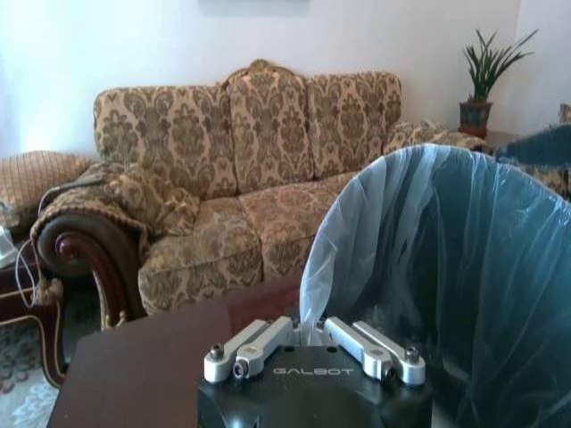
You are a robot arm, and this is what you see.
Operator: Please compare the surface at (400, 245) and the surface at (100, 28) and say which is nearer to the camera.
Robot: Pretty sure it's the surface at (400, 245).
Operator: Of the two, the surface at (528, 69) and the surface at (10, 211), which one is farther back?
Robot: The more distant is the surface at (528, 69).
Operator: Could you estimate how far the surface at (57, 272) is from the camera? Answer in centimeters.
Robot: 118 cm or so.
